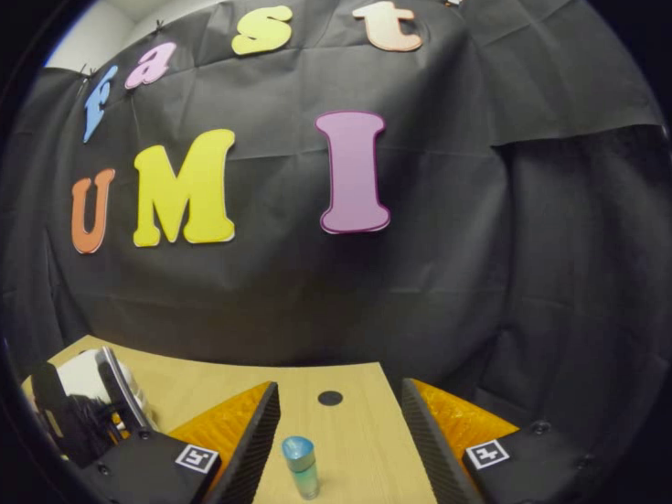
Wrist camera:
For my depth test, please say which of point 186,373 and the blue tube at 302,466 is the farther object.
Point 186,373

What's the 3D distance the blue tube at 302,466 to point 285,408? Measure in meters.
0.304 meters

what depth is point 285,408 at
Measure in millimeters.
533 millimeters

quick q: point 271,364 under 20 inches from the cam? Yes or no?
No

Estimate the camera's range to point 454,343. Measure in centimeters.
76.5 centimeters

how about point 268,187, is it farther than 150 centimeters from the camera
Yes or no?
No

